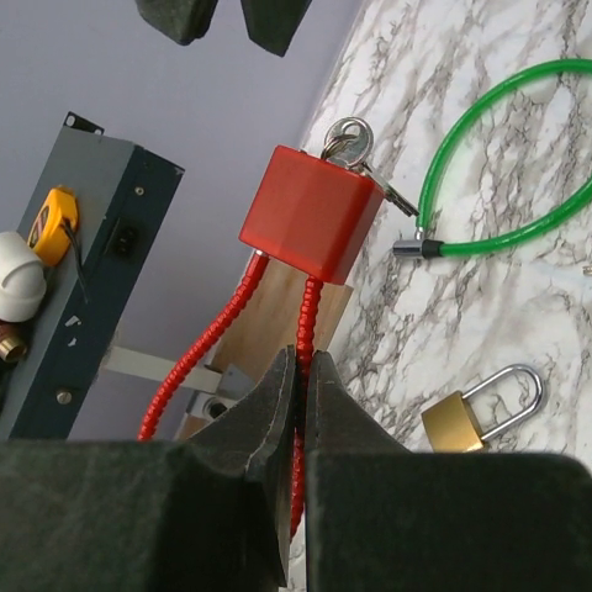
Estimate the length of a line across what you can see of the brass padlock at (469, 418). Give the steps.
Actual size ≈ 11.1 cm
Edge pixels: (429, 439), (541, 383)
Apparent size = √((541 − 429)² + (439 − 383)²) = 125 px
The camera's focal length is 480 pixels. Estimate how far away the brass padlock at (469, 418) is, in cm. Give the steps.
Distance = focal length × actual size / apparent size = 480 × 11.1 / 125 = 42.6 cm
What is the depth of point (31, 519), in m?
0.030
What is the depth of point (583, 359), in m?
0.383
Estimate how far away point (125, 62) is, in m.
0.607
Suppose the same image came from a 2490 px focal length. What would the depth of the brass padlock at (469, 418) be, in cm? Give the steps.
Distance = focal length × actual size / apparent size = 2490 × 11.1 / 125 = 221.1 cm
